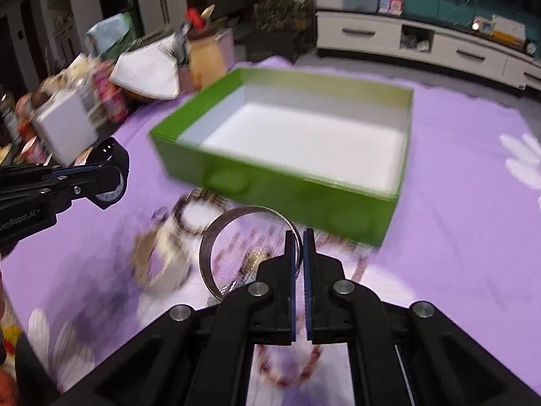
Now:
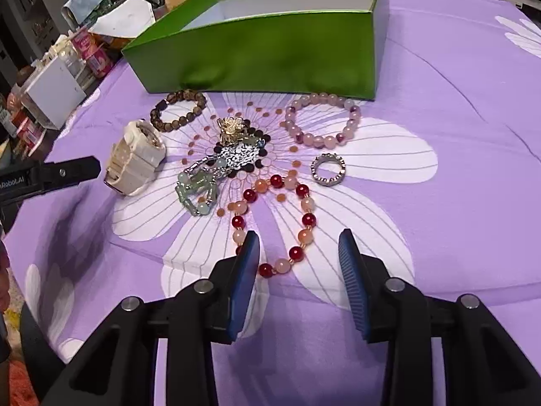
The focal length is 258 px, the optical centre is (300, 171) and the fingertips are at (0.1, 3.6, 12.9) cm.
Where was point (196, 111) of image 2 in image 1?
[220, 222]
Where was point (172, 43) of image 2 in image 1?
[204, 155]
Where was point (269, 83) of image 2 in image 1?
[290, 211]
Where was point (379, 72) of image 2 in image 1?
[389, 225]
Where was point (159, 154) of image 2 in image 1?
[186, 266]
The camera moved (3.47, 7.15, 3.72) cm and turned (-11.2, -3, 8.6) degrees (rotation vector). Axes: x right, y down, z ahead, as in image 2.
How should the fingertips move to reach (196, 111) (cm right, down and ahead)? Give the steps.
Same point in image 1: (220, 222)
Lens distortion: too large to triangulate
Estimated depth: about 22.2 cm
Right of the camera: about -9.7 cm
Down from the camera: about -5.6 cm
Offset = (right, down, depth) - fingertips = (-9.7, -5.6, 22.2) - (0.1, 3.6, 12.9) = (-9.8, -9.2, 9.3) cm
Is that point where the fingertips would close? no
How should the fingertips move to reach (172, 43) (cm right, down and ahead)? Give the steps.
Same point in image 1: (204, 155)
Lens distortion: too large to triangulate
Estimated depth: about 19.7 cm
Right of the camera: about -11.9 cm
Down from the camera: about -12.0 cm
Offset = (right, down, depth) - fingertips = (-11.9, -12.0, 19.7) - (0.1, 3.6, 12.9) = (-12.0, -15.6, 6.8) cm
Is that point where the fingertips would close? no
